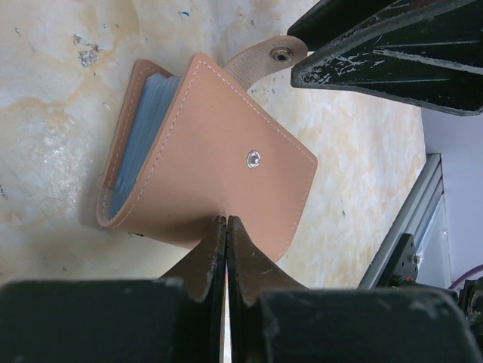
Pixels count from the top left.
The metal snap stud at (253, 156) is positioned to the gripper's right.
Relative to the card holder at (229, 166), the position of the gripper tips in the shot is lower.
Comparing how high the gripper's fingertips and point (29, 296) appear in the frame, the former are higher.
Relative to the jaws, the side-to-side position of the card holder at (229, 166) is 0.1 cm right.
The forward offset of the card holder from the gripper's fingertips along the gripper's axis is 1.8 cm.
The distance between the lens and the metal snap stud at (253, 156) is 15.6 cm.
